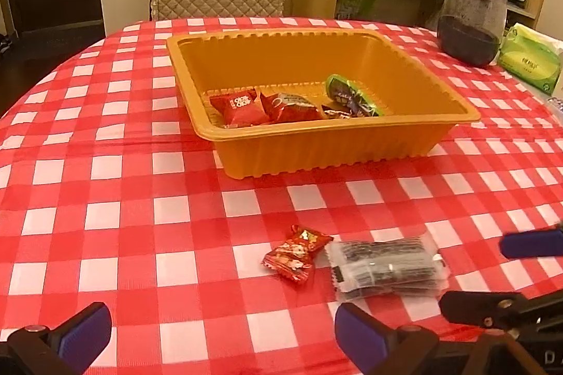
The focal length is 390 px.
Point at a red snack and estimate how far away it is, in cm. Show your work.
Pixel: (284, 106)
Edges: (264, 109), (315, 105)
Apparent size = √((315 − 264)² + (109 − 105)²) = 51 px
Actual size ≈ 5.0 cm
Depth = focal length × actual size ÷ apparent size = 390 × 5.0 ÷ 51 = 38.2 cm
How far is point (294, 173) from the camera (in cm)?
33.6
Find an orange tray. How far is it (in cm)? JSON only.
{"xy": [208, 74], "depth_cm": 42.3}
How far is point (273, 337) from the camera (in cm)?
23.1
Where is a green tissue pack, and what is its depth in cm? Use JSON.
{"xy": [528, 55], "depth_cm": 53.8}
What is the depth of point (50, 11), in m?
2.623
